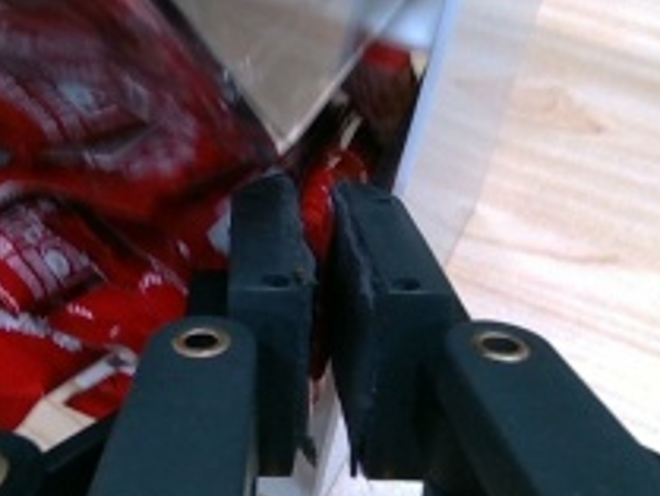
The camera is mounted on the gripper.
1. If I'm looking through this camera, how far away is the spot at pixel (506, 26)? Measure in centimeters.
approximately 14.3 centimeters
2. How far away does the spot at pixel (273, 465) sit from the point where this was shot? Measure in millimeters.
approximately 85 millimeters
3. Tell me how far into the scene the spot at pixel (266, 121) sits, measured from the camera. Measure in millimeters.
approximately 73 millimeters
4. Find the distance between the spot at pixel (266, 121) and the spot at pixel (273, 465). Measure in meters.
approximately 0.042 meters
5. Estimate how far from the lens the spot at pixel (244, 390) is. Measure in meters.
approximately 0.066 meters
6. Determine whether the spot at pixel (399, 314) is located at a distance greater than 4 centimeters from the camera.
yes
